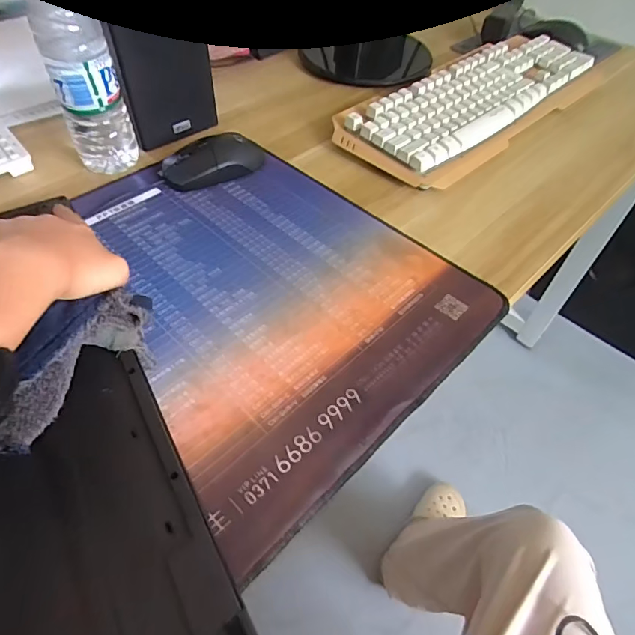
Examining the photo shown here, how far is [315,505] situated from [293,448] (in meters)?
0.040

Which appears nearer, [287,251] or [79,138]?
[287,251]

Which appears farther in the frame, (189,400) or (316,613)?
(316,613)

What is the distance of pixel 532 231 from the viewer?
47.2 centimetres

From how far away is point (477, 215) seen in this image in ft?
1.592

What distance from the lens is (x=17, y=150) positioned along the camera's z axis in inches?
19.49

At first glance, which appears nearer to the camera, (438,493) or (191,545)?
(191,545)

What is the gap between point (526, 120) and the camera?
1.957 feet

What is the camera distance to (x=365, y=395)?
0.342 metres

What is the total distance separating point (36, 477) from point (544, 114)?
69.2 centimetres

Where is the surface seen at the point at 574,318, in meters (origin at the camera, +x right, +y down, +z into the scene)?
(0.736, 0.003, 1.310)

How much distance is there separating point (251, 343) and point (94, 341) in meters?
0.115

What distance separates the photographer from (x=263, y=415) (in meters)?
0.328

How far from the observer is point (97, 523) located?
10.35 inches

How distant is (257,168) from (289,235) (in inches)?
4.35

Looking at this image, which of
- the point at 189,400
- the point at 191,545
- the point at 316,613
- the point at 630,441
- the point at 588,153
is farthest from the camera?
the point at 630,441

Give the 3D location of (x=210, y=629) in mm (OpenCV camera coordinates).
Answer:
(-54, 157, 231)

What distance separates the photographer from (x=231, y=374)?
35.0cm

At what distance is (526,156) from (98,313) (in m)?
0.511

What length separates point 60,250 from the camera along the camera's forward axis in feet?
0.929

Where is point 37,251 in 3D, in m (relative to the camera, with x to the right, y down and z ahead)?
(-0.163, -0.039, 0.267)

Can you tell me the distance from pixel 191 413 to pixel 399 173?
0.350 meters

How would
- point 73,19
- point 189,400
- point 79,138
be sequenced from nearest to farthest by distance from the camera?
point 189,400 → point 73,19 → point 79,138
